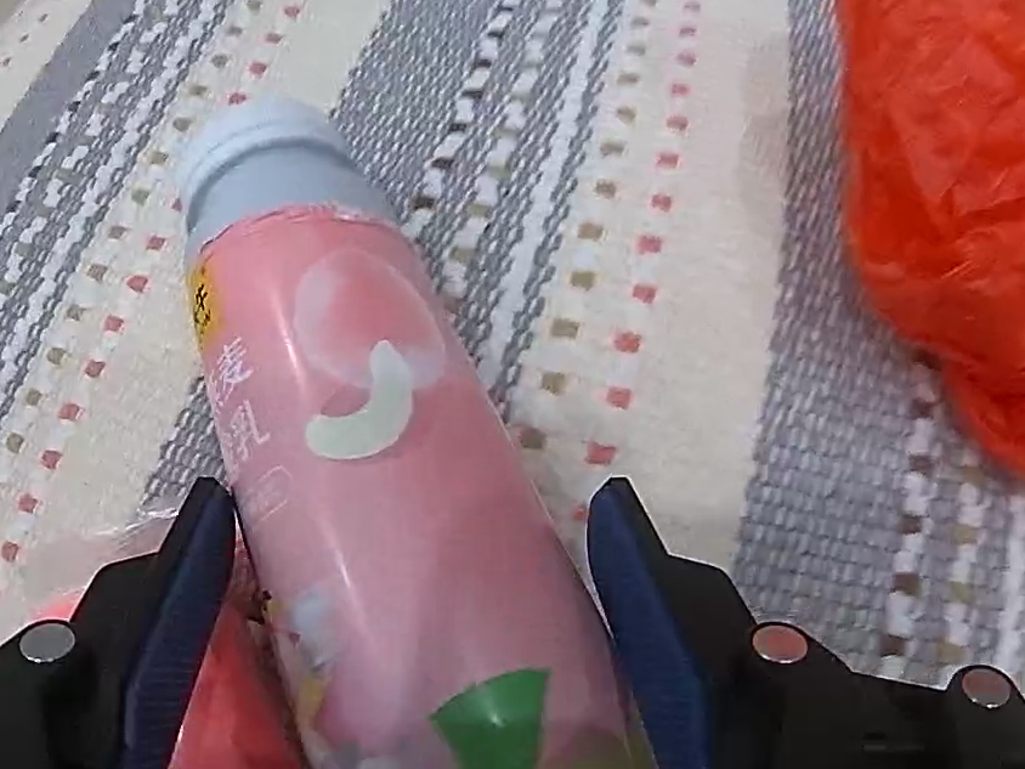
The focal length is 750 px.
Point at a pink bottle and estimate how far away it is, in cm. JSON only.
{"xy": [407, 561], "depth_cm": 9.5}
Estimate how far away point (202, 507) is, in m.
0.104
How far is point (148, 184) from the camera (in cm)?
20.1
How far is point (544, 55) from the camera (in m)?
0.199
